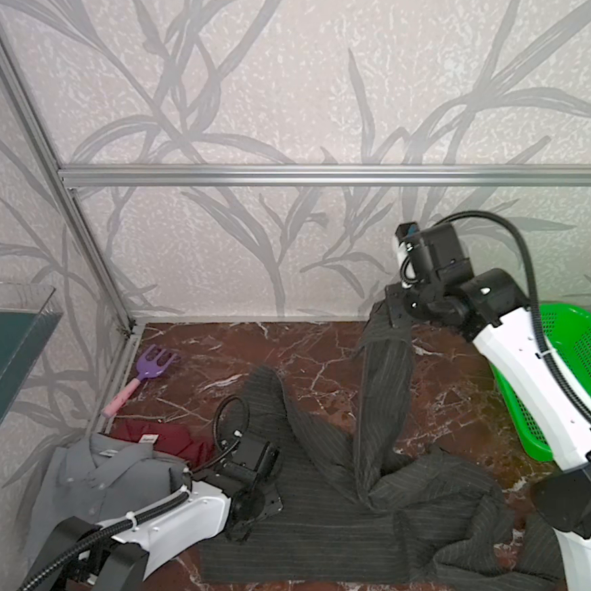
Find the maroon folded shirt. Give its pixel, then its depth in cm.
(174, 439), 101.8 cm
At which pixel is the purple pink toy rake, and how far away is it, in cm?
(149, 365), 114.7 cm
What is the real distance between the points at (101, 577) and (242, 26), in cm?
81.4
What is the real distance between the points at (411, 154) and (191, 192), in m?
0.451
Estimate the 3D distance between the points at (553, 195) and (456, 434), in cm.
53.6
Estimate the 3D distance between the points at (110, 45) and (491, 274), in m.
0.731
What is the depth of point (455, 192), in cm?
103.2
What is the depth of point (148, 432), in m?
1.020
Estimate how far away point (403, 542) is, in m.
0.872
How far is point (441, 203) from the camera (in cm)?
105.1
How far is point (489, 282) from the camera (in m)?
0.582
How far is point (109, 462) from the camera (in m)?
0.907
